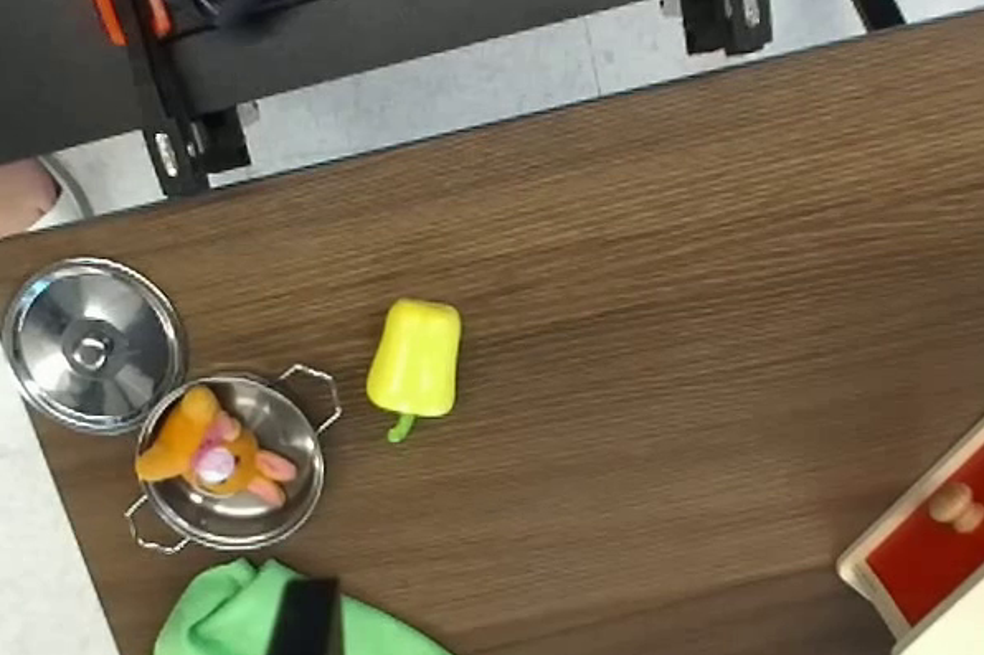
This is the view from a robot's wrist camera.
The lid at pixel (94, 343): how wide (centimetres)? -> 9 centimetres, roughly.
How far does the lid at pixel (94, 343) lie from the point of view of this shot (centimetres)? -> About 65 centimetres.
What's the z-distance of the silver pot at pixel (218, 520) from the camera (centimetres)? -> About 68 centimetres from the camera.
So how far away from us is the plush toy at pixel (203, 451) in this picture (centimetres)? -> Close to 63 centimetres.
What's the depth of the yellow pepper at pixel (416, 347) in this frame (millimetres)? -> I'd estimate 595 millimetres.
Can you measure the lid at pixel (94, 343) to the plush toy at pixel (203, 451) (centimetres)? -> Close to 9 centimetres.
